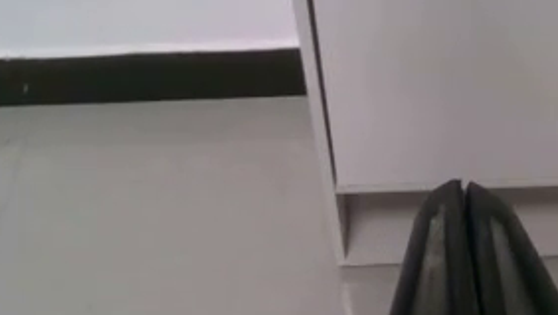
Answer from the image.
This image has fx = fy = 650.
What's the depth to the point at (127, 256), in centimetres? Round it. 61 cm
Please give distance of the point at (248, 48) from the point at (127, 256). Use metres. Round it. 0.23 m
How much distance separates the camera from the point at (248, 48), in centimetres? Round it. 67 cm
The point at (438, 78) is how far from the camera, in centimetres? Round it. 40 cm
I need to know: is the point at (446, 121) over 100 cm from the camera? no
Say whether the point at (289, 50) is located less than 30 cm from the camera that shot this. no
